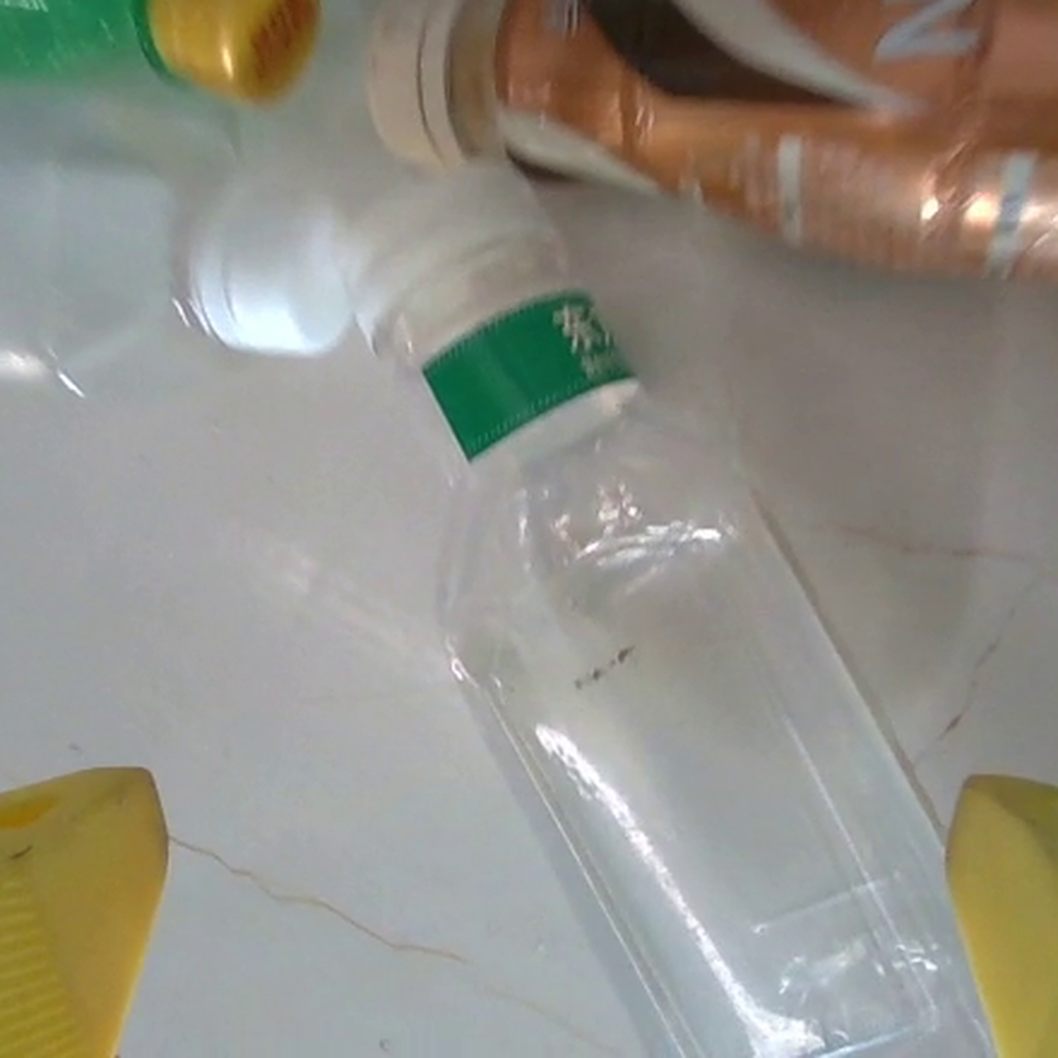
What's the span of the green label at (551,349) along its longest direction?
1.2 inches

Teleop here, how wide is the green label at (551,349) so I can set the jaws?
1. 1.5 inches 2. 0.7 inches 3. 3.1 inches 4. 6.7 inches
2.

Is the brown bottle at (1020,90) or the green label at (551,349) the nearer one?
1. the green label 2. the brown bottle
2.

